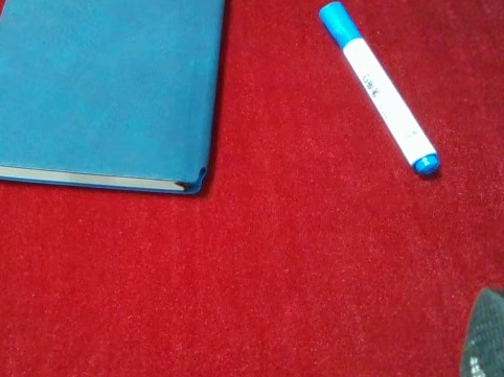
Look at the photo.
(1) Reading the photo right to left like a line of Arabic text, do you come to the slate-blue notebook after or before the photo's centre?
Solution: After.
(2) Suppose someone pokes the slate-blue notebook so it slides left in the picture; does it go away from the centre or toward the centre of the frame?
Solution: Away from the centre.
